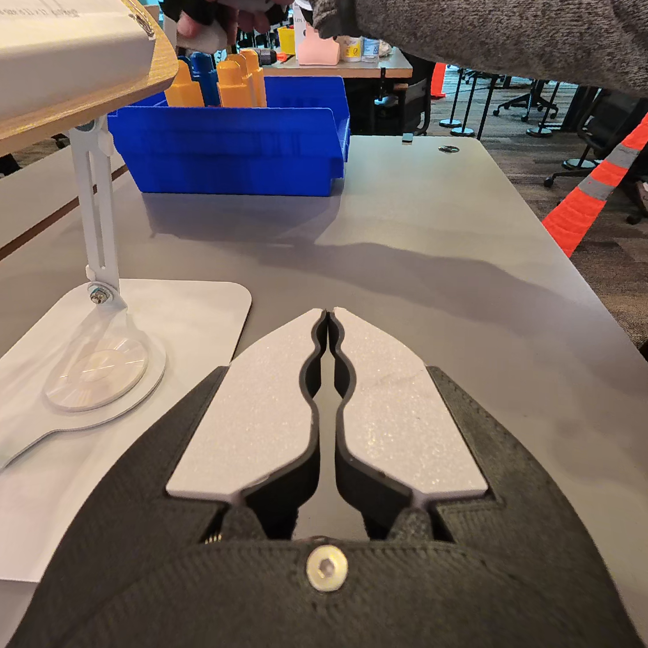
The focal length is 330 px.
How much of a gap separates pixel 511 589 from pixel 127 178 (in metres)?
0.624

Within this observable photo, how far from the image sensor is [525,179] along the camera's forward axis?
2.538 m

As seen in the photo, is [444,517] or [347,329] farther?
[347,329]

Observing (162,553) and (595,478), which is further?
(595,478)

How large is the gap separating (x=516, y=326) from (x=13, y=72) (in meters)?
0.310

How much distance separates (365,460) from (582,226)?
1.734 metres

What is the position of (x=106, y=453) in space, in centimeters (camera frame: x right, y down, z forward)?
(-12.6, 7.5, 19.0)

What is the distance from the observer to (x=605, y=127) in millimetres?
2021

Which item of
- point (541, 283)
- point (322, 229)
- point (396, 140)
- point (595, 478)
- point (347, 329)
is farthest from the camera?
point (396, 140)

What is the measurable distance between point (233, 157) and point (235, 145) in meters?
0.016

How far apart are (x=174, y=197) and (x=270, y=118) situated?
0.564ft

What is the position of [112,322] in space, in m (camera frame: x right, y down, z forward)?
(-0.166, -0.001, 0.264)

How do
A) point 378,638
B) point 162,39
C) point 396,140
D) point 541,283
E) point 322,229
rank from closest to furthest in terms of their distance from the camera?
point 378,638, point 162,39, point 541,283, point 322,229, point 396,140

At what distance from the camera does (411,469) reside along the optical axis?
0.215ft

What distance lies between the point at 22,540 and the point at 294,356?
0.178 m

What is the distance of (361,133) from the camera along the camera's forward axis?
6.111 ft

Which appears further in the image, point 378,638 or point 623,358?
point 623,358

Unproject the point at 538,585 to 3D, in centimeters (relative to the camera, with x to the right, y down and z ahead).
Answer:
(3.3, 4.0, 4.8)

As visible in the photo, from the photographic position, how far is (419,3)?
0.905ft

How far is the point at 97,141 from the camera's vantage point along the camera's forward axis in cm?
19.2

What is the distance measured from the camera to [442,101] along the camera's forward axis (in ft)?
13.936

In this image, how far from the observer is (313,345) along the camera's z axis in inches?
4.03

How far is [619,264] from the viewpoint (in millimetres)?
1689
